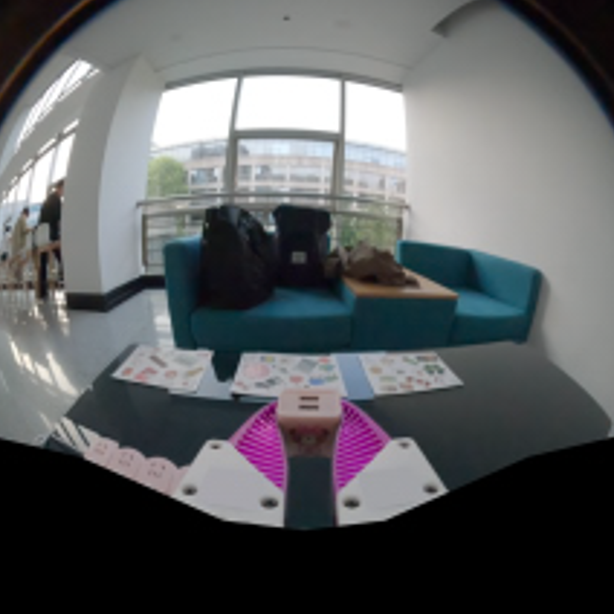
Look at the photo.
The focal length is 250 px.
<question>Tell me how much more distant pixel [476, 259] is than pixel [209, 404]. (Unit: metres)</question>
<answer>1.05 m</answer>
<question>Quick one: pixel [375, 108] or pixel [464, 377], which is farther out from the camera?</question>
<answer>pixel [375, 108]</answer>
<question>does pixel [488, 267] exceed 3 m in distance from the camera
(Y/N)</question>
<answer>N</answer>
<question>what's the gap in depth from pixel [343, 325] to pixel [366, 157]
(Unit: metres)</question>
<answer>1.67 m</answer>
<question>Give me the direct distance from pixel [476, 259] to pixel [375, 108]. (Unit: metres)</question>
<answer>2.38 m</answer>
